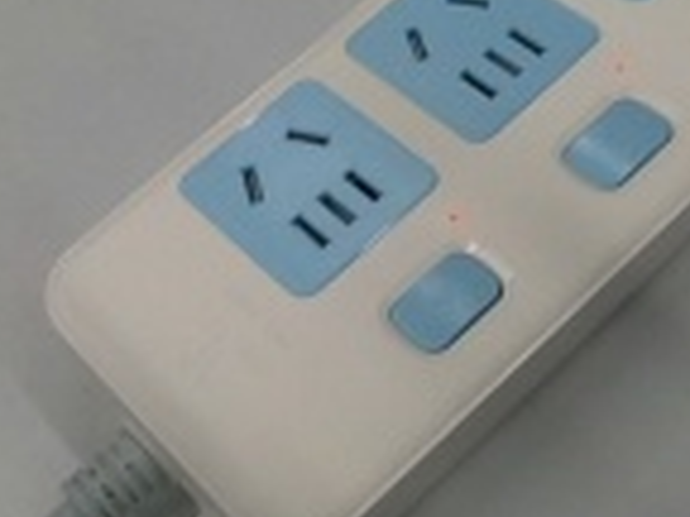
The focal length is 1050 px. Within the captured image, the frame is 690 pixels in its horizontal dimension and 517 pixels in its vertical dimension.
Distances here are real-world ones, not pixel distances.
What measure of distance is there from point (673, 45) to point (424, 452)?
0.088 m

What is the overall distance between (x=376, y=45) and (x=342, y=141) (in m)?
0.022

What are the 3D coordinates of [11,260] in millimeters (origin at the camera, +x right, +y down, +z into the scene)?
(-71, 0, 215)

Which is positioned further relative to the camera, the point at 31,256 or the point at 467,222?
the point at 31,256

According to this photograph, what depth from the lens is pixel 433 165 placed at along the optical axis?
0.189 meters

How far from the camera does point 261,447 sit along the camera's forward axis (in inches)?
6.51

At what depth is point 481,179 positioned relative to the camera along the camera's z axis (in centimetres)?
18.7

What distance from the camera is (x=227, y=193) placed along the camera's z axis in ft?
0.613

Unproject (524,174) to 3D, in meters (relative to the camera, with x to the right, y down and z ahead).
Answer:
(0.029, -0.014, 0.188)

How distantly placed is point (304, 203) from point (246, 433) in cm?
4.3

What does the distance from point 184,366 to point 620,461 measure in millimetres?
78

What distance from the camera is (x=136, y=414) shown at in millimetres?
169

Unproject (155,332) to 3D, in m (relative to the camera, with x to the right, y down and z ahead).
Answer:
(-0.032, 0.013, 0.175)

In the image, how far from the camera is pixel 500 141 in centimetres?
19.1

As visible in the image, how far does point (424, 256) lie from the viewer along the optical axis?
0.181 m

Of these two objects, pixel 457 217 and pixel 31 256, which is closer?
pixel 457 217

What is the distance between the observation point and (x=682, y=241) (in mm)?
206

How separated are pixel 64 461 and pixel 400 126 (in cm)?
8.9

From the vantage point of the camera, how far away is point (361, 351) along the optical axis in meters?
0.173

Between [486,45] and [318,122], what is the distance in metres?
0.034
